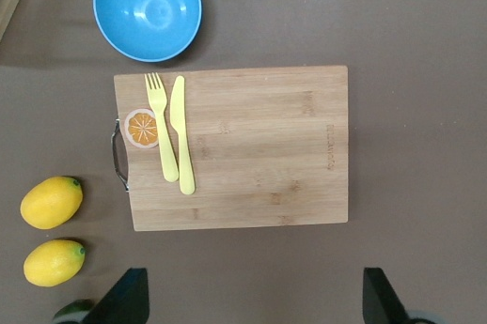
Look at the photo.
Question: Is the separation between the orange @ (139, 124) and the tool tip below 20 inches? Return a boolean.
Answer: True

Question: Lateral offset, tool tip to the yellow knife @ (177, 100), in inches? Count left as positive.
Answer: 5.3

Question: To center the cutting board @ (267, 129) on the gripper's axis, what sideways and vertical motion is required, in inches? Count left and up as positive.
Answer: (0.3, 1.7)

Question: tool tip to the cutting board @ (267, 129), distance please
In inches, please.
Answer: 14.5

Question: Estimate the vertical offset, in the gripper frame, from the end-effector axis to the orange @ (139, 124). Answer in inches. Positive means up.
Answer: 2.0

